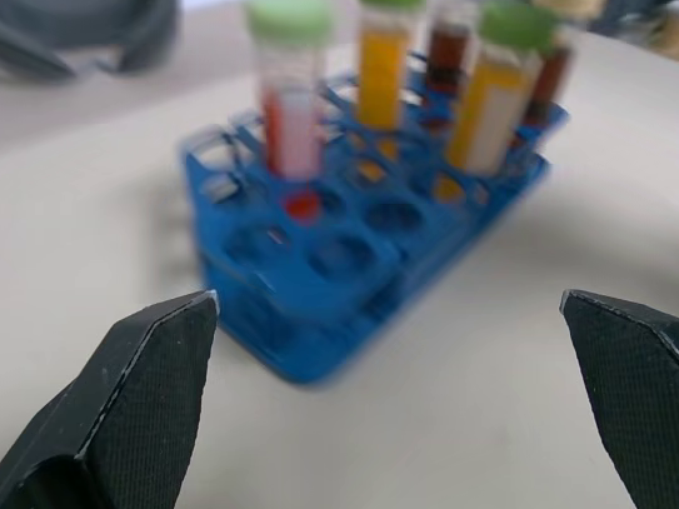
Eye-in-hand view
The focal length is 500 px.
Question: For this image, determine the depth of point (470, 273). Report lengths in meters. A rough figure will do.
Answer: 0.26 m

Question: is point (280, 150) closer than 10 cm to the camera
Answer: No

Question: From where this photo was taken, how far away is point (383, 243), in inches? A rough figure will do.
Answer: 8 in

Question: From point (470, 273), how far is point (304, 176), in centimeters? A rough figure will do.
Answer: 10 cm

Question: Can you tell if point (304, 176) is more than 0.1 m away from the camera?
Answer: Yes

